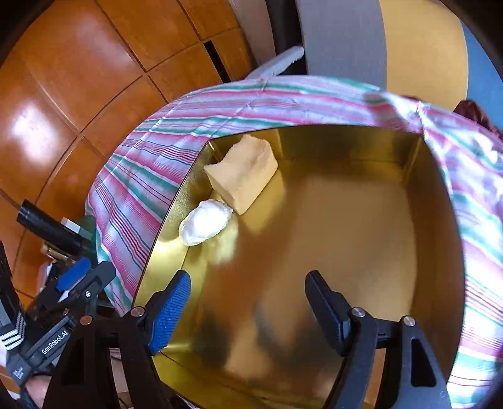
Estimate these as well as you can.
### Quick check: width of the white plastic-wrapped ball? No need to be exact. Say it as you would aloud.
four centimetres

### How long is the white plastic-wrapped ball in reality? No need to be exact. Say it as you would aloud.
six centimetres

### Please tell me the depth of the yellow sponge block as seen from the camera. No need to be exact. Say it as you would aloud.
twenty centimetres

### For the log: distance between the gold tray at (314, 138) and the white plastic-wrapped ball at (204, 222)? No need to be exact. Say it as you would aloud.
sixteen centimetres

